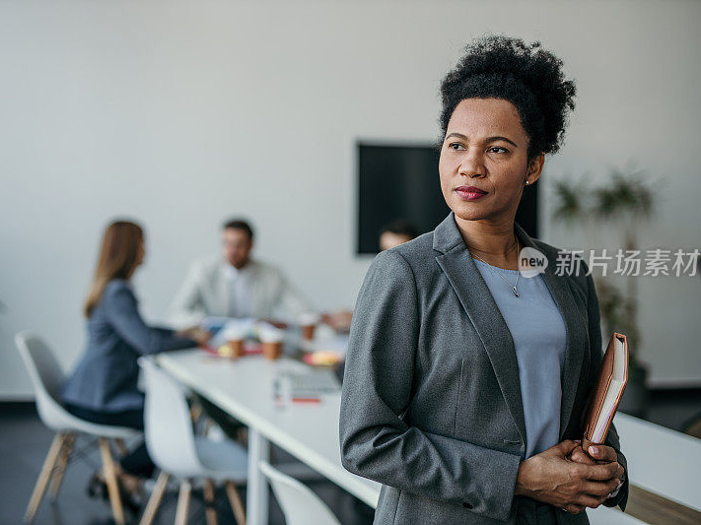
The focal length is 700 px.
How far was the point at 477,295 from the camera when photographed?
1.06 m

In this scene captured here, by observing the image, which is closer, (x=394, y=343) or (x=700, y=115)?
(x=394, y=343)

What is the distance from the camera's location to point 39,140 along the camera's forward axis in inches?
197

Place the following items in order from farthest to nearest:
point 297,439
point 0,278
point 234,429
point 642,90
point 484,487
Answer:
point 642,90 → point 0,278 → point 234,429 → point 297,439 → point 484,487

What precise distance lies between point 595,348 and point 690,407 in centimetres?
506

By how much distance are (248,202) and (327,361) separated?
254 cm

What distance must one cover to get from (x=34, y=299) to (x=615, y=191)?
4572 mm

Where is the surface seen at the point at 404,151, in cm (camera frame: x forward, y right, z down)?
(561, 43, -89)

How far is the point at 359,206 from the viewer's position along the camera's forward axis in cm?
555

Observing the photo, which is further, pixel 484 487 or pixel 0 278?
pixel 0 278

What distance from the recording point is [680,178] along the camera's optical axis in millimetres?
6093

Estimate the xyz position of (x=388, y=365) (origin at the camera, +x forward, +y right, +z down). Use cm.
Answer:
(103, 6, 15)

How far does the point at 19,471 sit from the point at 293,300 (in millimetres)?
1832

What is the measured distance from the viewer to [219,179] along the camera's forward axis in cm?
530

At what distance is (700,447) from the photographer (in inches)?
85.4

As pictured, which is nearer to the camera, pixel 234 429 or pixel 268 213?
pixel 234 429

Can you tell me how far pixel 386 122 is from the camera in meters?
5.57

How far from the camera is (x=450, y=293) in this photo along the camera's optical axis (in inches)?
41.5

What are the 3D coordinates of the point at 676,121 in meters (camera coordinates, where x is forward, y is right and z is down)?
(6.08, 2.81, -1.22)

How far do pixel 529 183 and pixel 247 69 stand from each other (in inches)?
178

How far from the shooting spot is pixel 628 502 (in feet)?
5.33

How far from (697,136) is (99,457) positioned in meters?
5.42

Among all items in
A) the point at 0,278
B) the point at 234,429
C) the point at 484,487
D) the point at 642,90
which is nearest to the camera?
the point at 484,487
